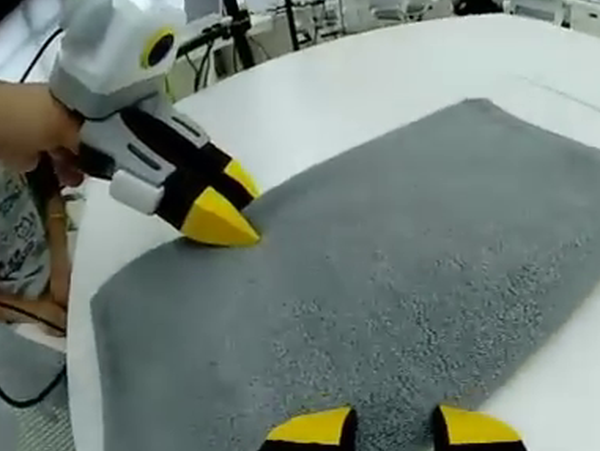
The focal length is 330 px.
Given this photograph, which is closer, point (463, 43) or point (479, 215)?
point (479, 215)

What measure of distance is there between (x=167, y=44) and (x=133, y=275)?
14.9 cm

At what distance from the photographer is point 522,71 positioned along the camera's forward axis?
1.172 ft

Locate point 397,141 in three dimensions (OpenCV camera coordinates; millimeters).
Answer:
(71, -65, 241)

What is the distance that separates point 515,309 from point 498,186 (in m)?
0.09

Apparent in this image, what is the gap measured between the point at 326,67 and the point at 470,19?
1.788 feet

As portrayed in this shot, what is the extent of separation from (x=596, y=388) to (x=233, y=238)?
20.8 centimetres

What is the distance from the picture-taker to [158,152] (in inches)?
8.65

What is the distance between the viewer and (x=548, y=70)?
0.35 metres

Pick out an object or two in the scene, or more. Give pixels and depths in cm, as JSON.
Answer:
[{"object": "towel", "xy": [399, 257], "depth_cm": 15.7}]

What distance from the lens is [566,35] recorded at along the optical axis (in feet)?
1.76

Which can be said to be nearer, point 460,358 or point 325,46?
point 460,358

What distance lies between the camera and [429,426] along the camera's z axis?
0.10 metres

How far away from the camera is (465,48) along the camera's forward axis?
1.561 ft

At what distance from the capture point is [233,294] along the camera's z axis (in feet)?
0.56

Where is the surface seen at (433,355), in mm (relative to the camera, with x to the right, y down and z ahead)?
(52, 52, 118)

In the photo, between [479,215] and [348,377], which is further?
[479,215]

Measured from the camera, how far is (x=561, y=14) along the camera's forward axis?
1554 millimetres
